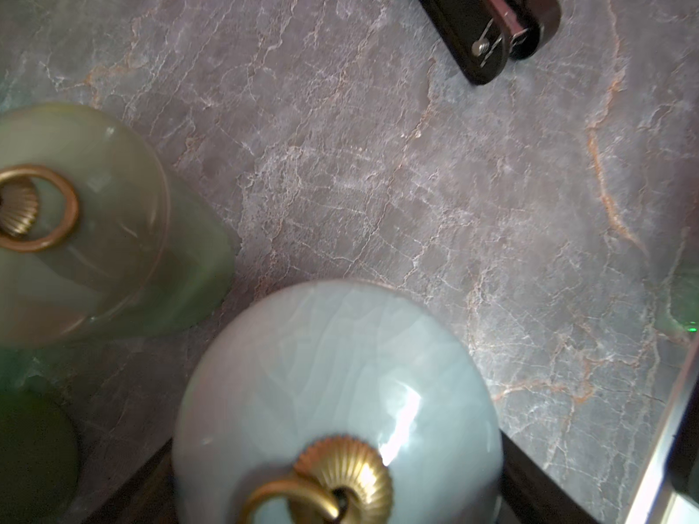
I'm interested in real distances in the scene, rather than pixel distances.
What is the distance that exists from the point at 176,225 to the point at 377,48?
0.189 metres

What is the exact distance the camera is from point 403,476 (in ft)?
0.214

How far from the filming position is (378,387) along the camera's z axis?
0.219 ft

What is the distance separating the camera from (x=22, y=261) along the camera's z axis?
8.0cm

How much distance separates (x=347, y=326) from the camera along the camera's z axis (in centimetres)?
7.1

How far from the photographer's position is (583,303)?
0.191 m

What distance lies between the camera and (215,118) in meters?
0.194

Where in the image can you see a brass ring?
(310, 491)

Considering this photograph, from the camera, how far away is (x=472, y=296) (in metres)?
0.187

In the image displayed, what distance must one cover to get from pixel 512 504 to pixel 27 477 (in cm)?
19.7

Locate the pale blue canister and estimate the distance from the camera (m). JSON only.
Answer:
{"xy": [328, 371], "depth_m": 0.067}

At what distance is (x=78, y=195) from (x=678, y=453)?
0.314 m

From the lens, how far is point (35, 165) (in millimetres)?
84

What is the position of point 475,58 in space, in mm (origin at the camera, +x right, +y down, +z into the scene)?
(84, -129, 203)

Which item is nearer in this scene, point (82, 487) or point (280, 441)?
point (280, 441)

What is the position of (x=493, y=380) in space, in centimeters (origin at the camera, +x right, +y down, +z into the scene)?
(8.5, 6.6, 18.0)

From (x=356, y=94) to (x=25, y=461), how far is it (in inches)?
10.25

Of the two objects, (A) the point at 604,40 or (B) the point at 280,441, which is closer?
(B) the point at 280,441

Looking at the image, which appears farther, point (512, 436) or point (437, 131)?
point (437, 131)
